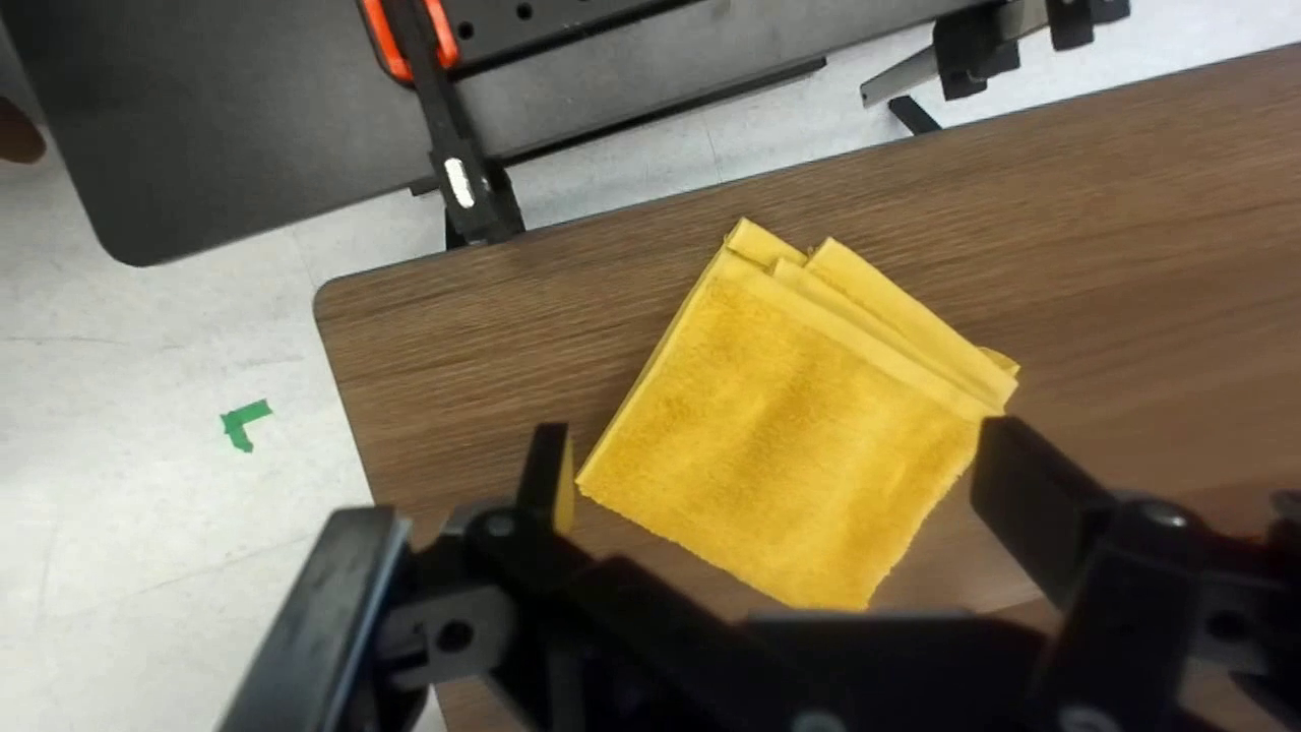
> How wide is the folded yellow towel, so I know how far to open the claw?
7.4 inches
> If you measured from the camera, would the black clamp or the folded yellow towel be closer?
the black clamp
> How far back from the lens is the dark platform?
12.8 inches
